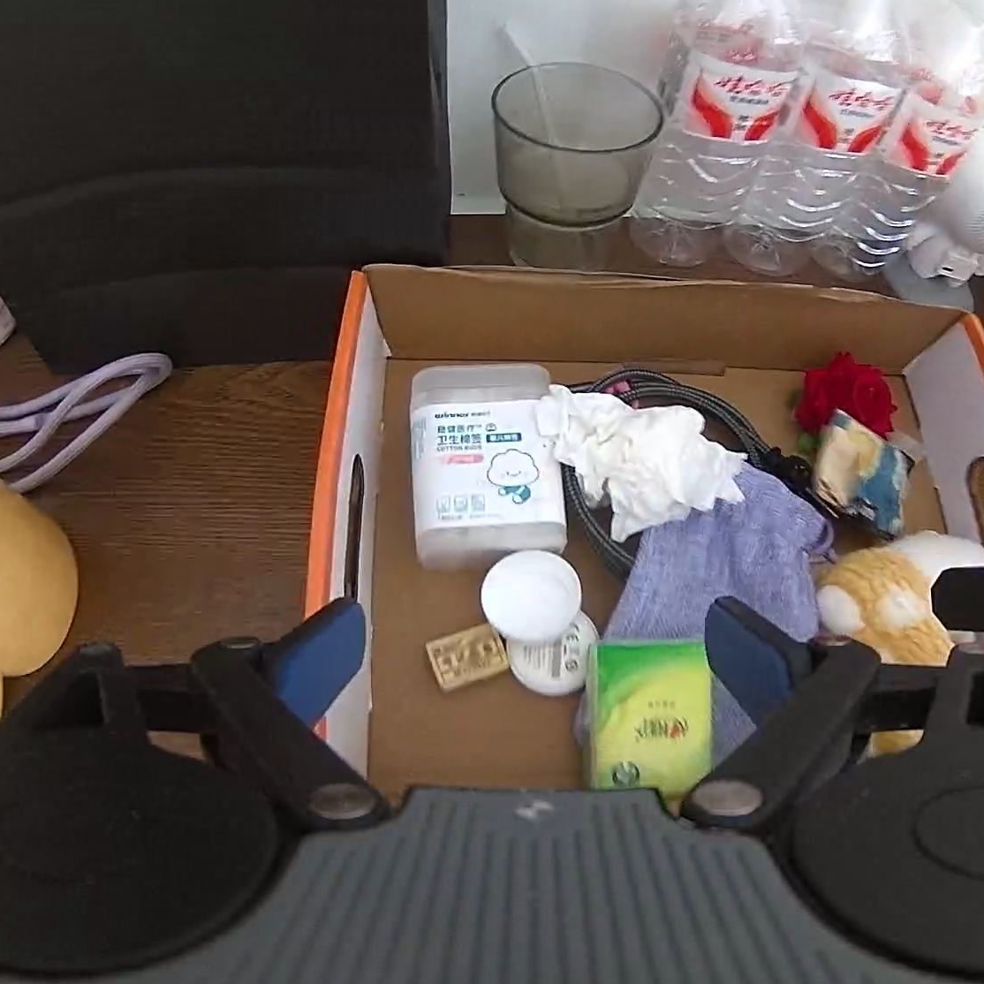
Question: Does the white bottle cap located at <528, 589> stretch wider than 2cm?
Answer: Yes

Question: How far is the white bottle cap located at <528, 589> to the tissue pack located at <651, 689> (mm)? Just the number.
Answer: 66

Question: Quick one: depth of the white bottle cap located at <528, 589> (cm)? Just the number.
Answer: 27.2

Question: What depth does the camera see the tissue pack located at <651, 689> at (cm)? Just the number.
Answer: 24.9

